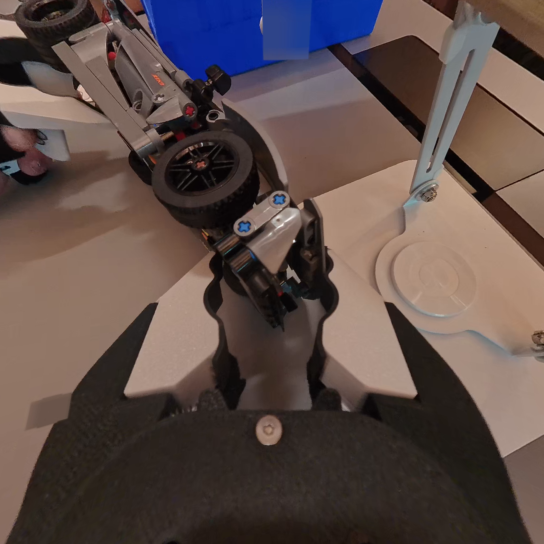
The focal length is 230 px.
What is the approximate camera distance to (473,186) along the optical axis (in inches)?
8.87

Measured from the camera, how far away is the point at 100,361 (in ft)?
0.220

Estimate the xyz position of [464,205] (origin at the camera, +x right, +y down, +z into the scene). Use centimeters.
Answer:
(17.5, -6.0, 20.8)

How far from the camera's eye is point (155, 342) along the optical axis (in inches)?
2.89

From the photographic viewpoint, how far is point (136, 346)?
7.2 cm

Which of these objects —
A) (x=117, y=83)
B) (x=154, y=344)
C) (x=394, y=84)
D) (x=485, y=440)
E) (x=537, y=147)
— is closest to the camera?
(x=485, y=440)

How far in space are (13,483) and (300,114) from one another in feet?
1.341

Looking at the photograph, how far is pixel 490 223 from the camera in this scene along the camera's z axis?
20.0 cm

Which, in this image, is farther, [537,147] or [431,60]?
[431,60]

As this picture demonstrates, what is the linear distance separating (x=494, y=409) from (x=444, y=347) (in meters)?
0.044

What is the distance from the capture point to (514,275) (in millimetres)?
182

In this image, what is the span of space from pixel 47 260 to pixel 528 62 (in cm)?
163.7

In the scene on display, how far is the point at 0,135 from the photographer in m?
0.181

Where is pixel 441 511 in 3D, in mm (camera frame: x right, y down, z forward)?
(29, 41, 39)

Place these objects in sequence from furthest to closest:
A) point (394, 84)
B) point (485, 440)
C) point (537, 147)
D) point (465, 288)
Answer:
point (394, 84) → point (537, 147) → point (465, 288) → point (485, 440)

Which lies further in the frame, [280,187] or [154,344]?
[280,187]

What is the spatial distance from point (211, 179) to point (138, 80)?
0.299ft

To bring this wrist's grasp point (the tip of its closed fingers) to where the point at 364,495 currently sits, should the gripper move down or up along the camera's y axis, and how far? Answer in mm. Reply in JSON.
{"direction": "down", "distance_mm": 55}

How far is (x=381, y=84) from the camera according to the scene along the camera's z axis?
28.1 cm

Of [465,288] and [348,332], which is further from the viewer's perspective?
[465,288]

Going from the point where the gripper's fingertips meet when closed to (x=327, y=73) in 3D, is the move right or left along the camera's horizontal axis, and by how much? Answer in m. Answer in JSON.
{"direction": "right", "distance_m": 0.071}

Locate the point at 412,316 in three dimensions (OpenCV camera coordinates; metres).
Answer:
(0.106, 0.033, 0.172)

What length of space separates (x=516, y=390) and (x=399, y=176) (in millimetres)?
192

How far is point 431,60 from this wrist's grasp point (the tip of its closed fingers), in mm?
355

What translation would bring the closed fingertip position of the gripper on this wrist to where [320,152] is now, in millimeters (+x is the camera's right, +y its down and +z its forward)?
(52, -115, 95)

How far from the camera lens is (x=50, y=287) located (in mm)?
207
